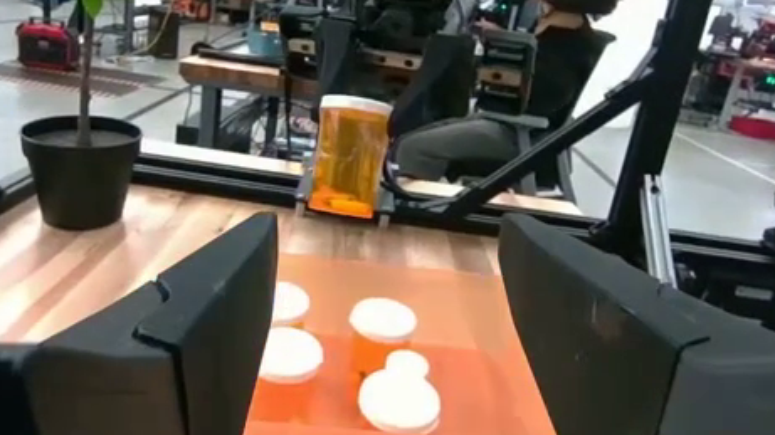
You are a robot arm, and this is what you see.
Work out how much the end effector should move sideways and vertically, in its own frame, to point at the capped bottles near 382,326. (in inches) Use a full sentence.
The in-plane displacement from the gripper axis to the capped bottles near 382,326 amounts to 0.5 inches to the right and 7.5 inches down.
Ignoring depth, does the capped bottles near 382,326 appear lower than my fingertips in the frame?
Yes.
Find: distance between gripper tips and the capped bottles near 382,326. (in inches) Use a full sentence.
Measured from the fingertips, the capped bottles near 382,326 is 11.2 inches away.
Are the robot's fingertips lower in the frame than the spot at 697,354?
No.
